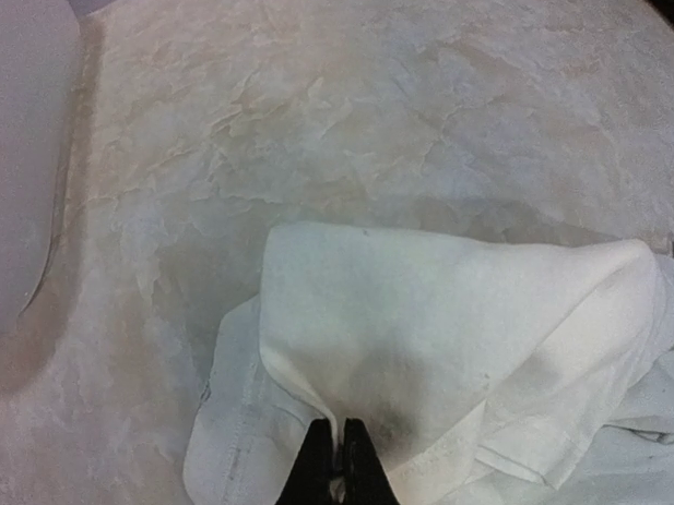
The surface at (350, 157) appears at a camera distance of 20 cm.
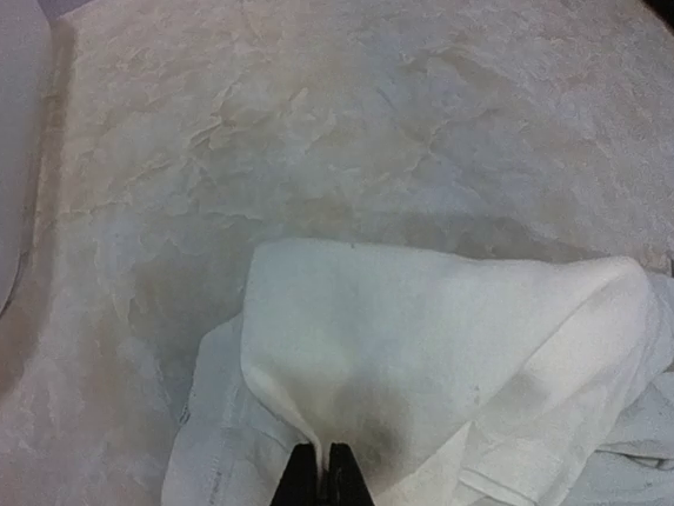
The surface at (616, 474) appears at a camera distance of 15 cm.
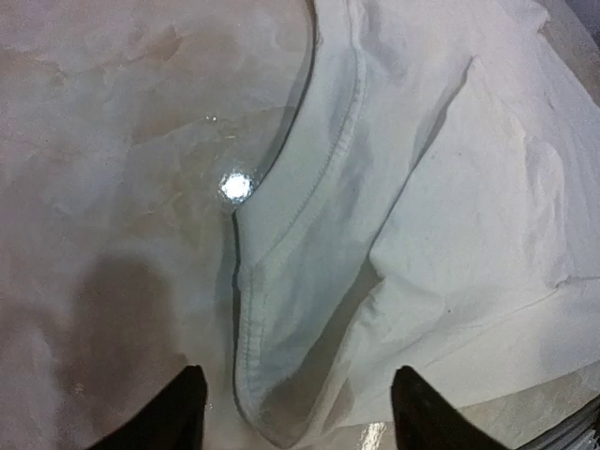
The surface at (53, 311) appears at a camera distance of 10 cm.
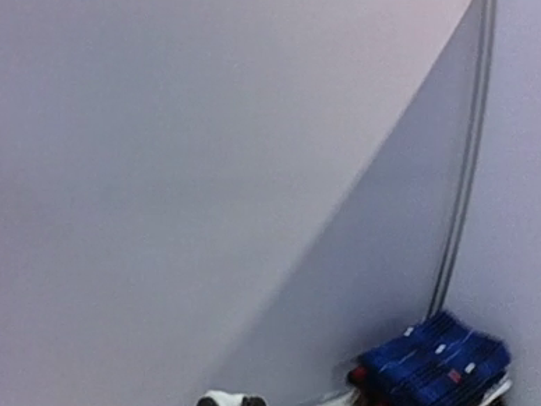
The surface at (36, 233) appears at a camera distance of 57 cm.
